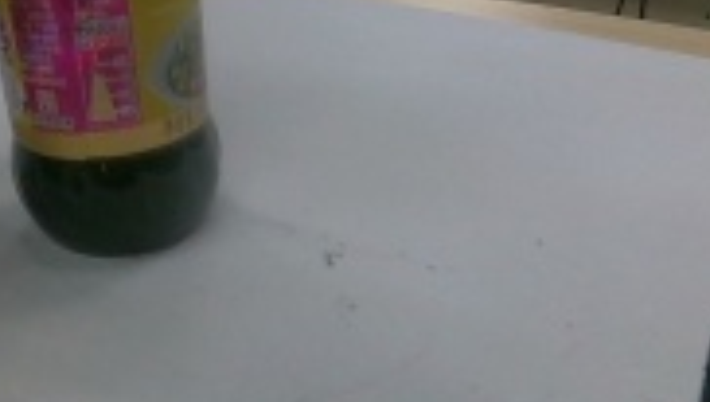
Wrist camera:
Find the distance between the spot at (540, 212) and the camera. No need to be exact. 29 cm
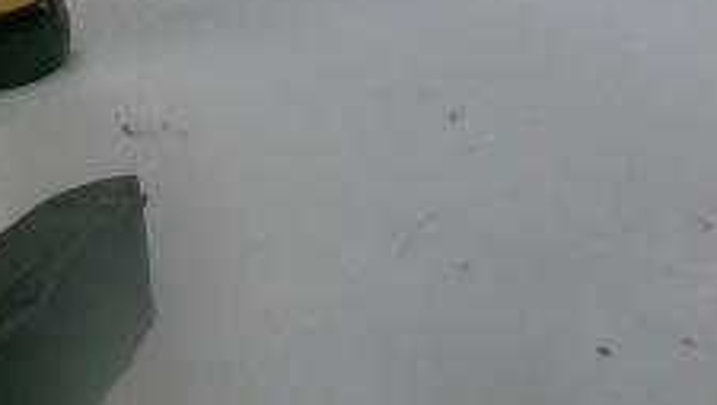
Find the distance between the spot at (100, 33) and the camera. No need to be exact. 37 cm
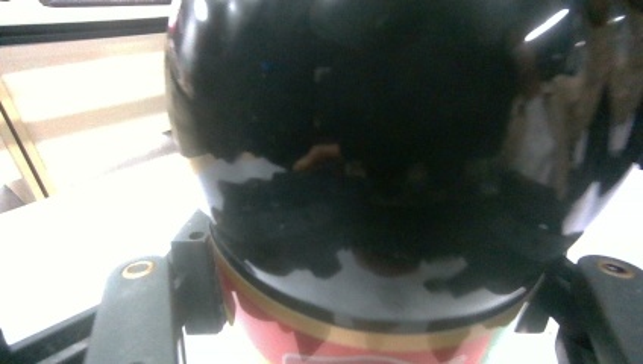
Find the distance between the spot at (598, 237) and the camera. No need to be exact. 26 cm
